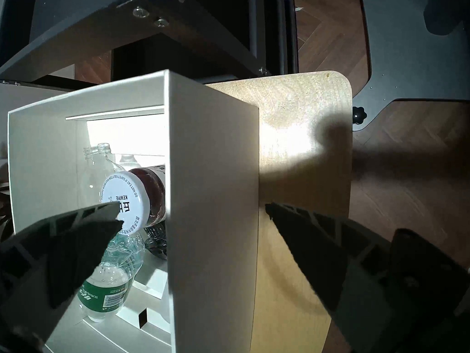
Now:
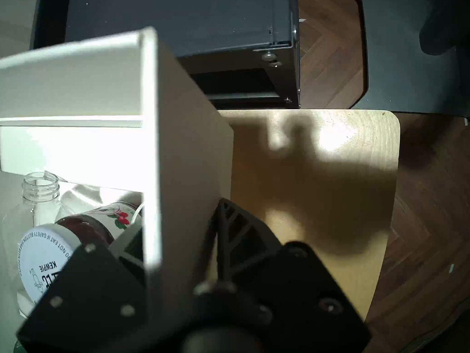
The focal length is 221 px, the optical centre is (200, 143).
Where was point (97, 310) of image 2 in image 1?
on the gripper
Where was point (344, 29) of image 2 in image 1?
[344, 14]
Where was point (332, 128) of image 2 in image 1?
[265, 99]
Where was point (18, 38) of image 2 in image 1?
hidden
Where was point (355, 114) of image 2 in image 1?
[291, 80]
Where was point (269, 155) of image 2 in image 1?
hidden
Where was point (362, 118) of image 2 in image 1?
[299, 83]
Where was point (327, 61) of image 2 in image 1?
[328, 49]
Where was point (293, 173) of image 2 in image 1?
hidden
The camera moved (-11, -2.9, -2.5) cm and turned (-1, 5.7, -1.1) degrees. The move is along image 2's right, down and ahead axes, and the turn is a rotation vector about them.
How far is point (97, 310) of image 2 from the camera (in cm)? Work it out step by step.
Same point in image 1: it moves with the camera, so can't triangulate
Depth ~ 5.2 cm
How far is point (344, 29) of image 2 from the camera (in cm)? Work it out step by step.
Same point in image 1: (344, 14)
Lens distortion: too large to triangulate
Depth ~ 84.7 cm
